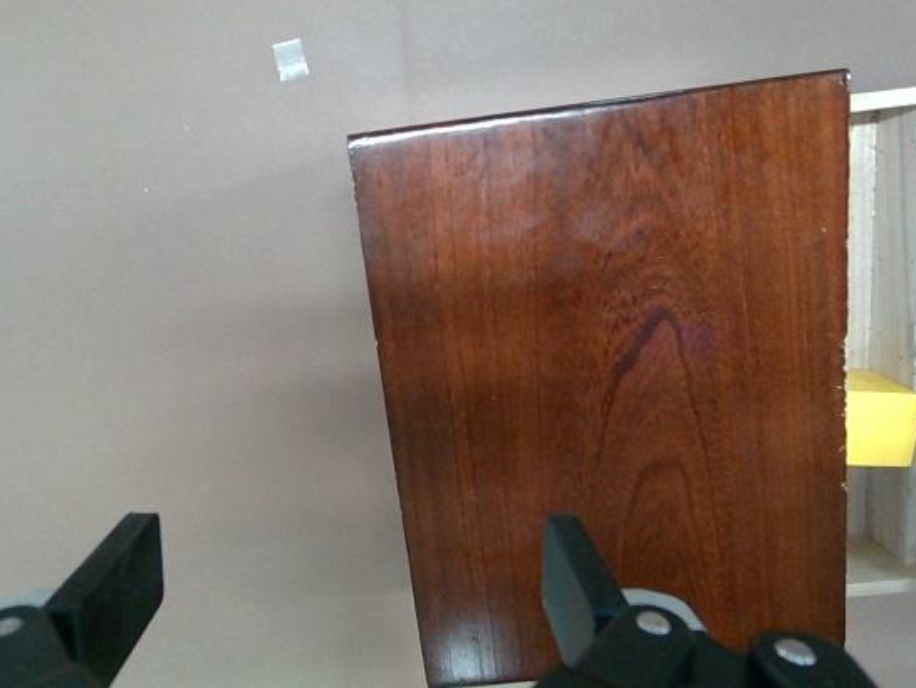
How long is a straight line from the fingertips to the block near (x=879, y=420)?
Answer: 41.3 centimetres
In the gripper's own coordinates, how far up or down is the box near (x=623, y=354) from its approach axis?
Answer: Up: 1.1 centimetres
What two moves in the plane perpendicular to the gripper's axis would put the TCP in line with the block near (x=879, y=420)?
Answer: Right: 32.6 centimetres, down: 4.3 centimetres
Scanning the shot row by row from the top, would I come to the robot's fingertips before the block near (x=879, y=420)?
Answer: No
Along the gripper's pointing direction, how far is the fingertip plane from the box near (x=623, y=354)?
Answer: 19.6 centimetres
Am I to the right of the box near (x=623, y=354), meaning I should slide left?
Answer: No
